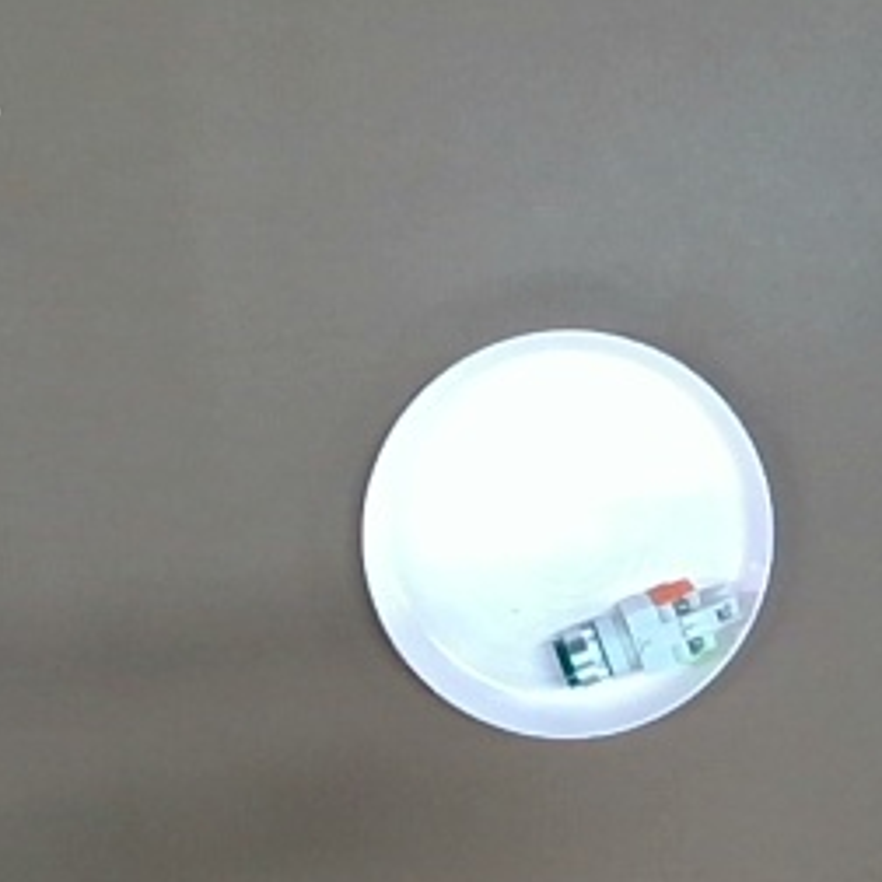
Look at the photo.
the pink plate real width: 7.3 inches
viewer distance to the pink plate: 24.5 inches
